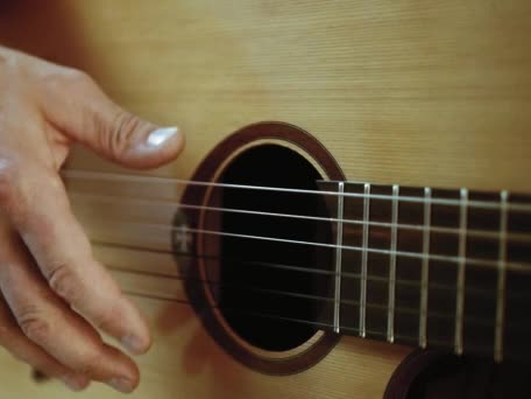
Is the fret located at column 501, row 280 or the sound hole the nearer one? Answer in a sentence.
The fret is nearer the lens.

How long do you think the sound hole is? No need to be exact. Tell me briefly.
Approximately 9 centimeters.

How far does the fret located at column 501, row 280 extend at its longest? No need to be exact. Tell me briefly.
Estimated 6 centimeters.

